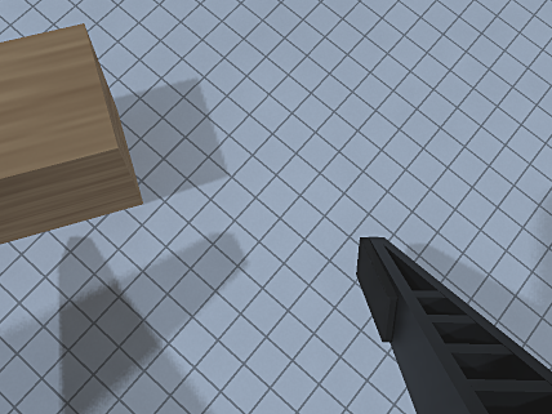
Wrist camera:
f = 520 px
the spot at pixel (347, 400) or the spot at pixel (305, 29) farther away = the spot at pixel (305, 29)
the spot at pixel (143, 41) or the spot at pixel (277, 399) in front = the spot at pixel (277, 399)
farther one between the spot at pixel (257, 35) and the spot at pixel (253, 324) = the spot at pixel (257, 35)
